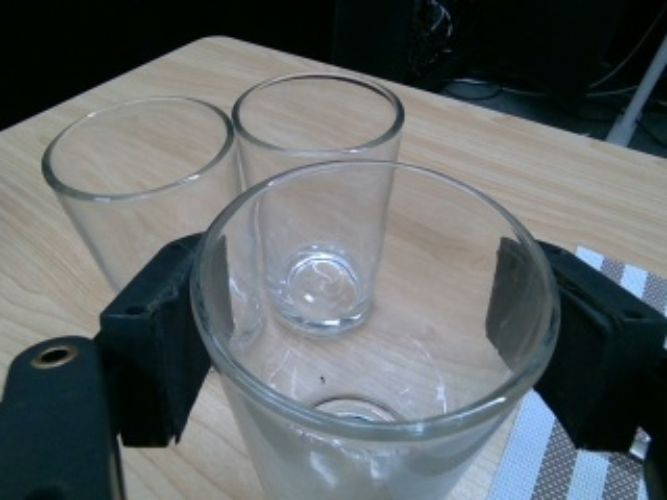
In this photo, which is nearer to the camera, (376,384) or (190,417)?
(376,384)

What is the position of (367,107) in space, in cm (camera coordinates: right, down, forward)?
(1.4, -5.8, 18.3)

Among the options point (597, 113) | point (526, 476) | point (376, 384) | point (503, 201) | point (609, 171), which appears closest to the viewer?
point (376, 384)

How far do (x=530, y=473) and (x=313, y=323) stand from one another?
11.5cm

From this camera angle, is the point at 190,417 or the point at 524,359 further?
the point at 190,417

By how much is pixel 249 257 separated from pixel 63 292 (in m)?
0.196

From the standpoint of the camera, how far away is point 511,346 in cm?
8.7

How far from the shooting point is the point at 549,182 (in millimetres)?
314

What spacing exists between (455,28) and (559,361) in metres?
1.800

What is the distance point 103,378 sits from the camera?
0.061m

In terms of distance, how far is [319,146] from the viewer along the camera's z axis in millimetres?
205

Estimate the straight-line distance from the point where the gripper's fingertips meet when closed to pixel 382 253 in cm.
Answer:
1.3

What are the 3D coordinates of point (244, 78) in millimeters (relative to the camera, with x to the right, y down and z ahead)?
(-84, -162, 424)

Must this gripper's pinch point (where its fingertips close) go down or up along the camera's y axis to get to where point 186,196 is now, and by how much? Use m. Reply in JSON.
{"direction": "up", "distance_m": 0.023}

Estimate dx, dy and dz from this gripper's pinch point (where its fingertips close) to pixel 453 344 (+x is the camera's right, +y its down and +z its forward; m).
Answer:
(0.025, 0.018, 0.007)

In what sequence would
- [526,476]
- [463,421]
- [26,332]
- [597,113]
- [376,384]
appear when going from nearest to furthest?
[463,421], [376,384], [526,476], [26,332], [597,113]

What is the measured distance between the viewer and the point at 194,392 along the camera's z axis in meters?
0.084

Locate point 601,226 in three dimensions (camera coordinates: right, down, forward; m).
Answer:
(0.166, -0.015, 0.284)

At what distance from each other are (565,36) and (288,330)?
1.575m

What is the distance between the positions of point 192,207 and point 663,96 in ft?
6.824

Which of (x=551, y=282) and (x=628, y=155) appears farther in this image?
(x=628, y=155)

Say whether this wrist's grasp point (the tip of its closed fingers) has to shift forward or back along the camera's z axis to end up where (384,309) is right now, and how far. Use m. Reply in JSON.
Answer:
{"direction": "forward", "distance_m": 0.025}

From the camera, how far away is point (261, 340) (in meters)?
0.124

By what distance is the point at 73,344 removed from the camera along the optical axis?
0.217 ft

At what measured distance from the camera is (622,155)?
33.8cm

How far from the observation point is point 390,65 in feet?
4.656

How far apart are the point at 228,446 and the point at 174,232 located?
0.099m
